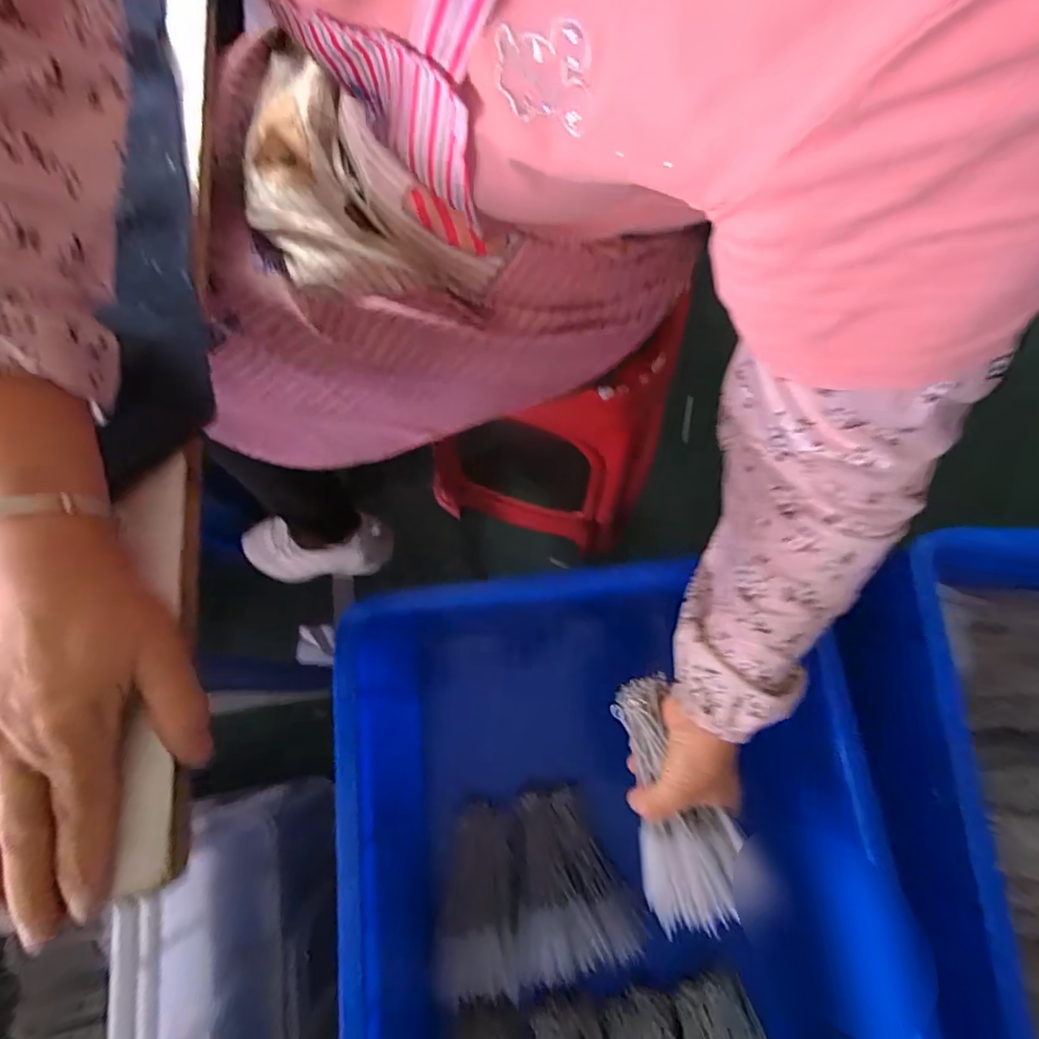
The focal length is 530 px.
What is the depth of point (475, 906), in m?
0.554
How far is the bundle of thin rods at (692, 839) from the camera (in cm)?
41.2
